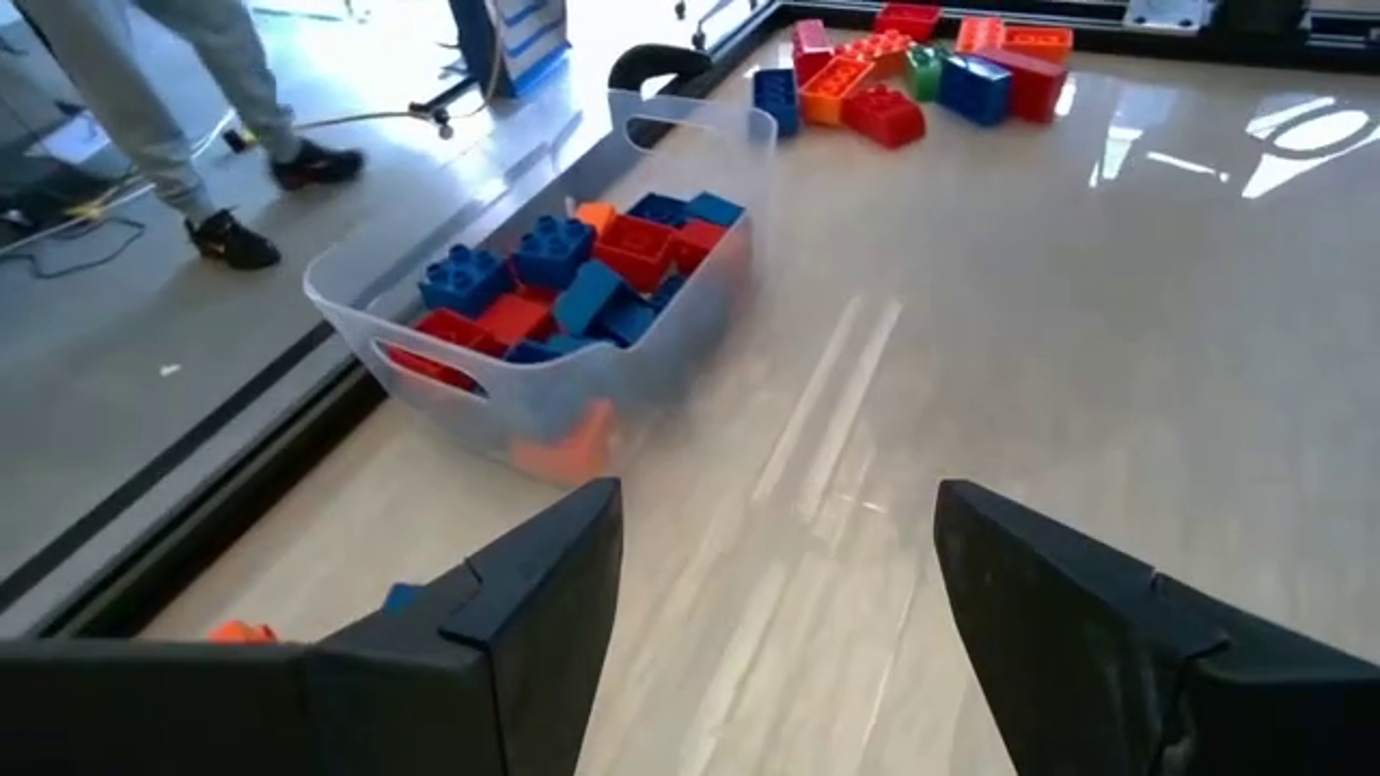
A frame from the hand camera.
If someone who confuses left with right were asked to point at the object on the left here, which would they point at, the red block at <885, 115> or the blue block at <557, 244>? the red block
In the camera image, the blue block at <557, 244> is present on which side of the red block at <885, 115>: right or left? left
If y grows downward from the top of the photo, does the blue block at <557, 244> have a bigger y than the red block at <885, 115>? yes
